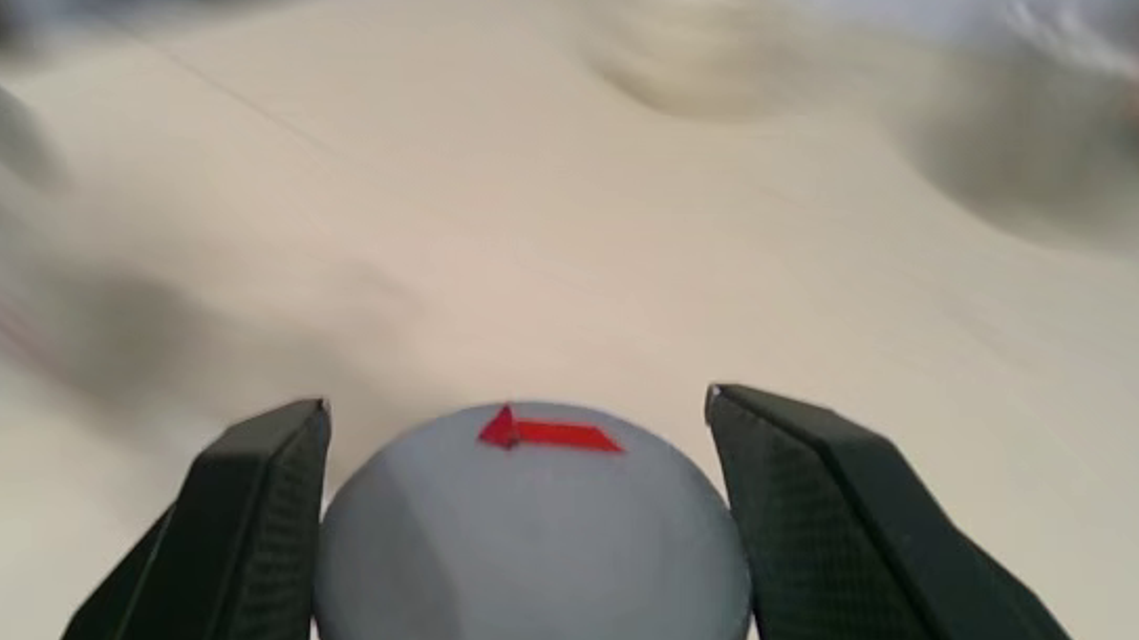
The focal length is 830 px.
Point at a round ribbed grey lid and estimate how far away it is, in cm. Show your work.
Position in the image: (533, 607)
Edges: (315, 600), (749, 600)
Apparent size = 749 - 315 = 434 px
Actual size ≈ 4.3 cm
Distance = focal length · actual size / apparent size = 830 · 4.3 / 434 = 8.2 cm
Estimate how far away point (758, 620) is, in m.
0.084
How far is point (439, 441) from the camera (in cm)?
10.0
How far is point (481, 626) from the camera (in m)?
0.077
